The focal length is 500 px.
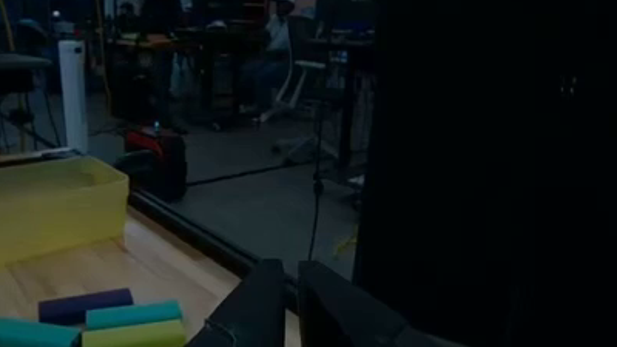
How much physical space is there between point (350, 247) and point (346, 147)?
43.44 inches

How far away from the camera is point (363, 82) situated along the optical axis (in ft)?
11.277

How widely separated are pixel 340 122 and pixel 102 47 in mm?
1951

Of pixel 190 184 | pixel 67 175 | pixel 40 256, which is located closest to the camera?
pixel 40 256

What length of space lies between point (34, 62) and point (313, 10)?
8.874ft

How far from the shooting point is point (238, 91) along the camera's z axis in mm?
4590

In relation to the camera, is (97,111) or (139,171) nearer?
(139,171)

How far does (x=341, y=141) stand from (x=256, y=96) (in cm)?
130.6

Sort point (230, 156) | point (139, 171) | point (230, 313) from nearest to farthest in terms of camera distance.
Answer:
point (230, 313), point (139, 171), point (230, 156)

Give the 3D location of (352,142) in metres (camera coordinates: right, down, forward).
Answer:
(0.298, -0.213, 3.617)

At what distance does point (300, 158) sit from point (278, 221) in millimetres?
1251

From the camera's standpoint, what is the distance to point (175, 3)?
14.967ft

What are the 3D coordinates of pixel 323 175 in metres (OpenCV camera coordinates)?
(0.089, 0.013, 3.394)

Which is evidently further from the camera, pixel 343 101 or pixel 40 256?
pixel 343 101

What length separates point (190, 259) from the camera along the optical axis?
20.08 inches

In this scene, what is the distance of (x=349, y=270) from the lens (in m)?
2.262

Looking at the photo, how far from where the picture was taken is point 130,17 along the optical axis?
175.42 inches

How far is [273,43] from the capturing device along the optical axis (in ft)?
13.711

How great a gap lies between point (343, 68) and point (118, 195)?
10.086ft

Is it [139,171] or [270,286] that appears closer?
[270,286]

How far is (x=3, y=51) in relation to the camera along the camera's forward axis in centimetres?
109.9

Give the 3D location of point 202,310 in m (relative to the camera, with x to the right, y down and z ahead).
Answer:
(-0.092, 0.119, 0.422)

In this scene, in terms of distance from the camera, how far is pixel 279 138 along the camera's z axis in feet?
14.543
